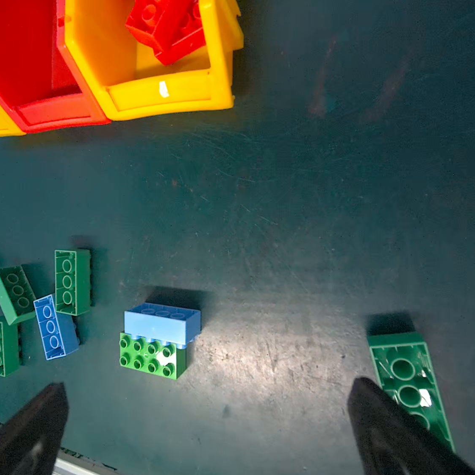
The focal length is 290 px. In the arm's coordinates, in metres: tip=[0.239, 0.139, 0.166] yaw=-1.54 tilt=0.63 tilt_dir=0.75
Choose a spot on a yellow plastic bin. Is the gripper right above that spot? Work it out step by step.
Yellow plastic bin: pixel (137, 89)
Going straight down, the gripper lands at: (273, 302)
Gap right in the picture ≈ -0.101 m
Gap up in the picture ≈ 0.163 m
Picture right, in the arm's axes = (cos(yaw), sin(yaw)) = (cos(-1.54), sin(-1.54)) = (0.031, -1.000)
Picture up, in the arm's axes = (-sin(yaw), cos(yaw)) = (1.000, 0.031)
Move = gap right · picture right + gap up · picture up = -0.101 · (0.031, -1.000) + 0.163 · (1.000, 0.031) = (0.160, 0.106) m
New position = tip + move = (0.239, 0.139) + (0.160, 0.106) = (0.399, 0.245) m
Length of the move = √(0.160² + 0.106²) = 0.192 m
Lined up (within 0.02 m)? 0.192 ≥ 0.02, so no
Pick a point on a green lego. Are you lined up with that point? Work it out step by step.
Green lego: pixel (143, 354)
Going straight down, the gripper lands at: (273, 302)
Gap right in the picture ≈ -0.116 m
Gap up in the picture ≈ -0.052 m
Picture right, in the arm's axes = (cos(yaw), sin(yaw)) = (cos(-1.54), sin(-1.54)) = (0.031, -1.000)
Picture up, in the arm's axes = (-sin(yaw), cos(yaw)) = (1.000, 0.031)
Move = gap right · picture right + gap up · picture up = -0.116 · (0.031, -1.000) + (-0.052) · (1.000, 0.031) = (-0.056, 0.114) m
New position = tip + move = (0.239, 0.139) + (-0.056, 0.114) = (0.183, 0.253) m
Length of the move = √((-0.056)² + 0.114²) = 0.127 m
Lined up (within 0.02 m)? 0.127 ≥ 0.02, so no
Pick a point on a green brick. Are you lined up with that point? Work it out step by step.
Green brick: pixel (7, 279)
Going straight down, the gripper lands at: (273, 302)
Gap right in the picture ≈ -0.310 m
Gap up in the picture ≈ 0.002 m
Picture right, in the arm's axes = (cos(yaw), sin(yaw)) = (cos(-1.54), sin(-1.54)) = (0.031, -1.000)
Picture up, in the arm's axes = (-sin(yaw), cos(yaw)) = (1.000, 0.031)
Move = gap right · picture right + gap up · picture up = -0.310 · (0.031, -1.000) + 0.002 · (1.000, 0.031) = (-0.008, 0.310) m
New position = tip + move = (0.239, 0.139) + (-0.008, 0.310) = (0.231, 0.449) m
Length of the move = √((-0.008)² + 0.310²) = 0.310 m
Lined up (within 0.02 m)? 0.310 ≥ 0.02, so no
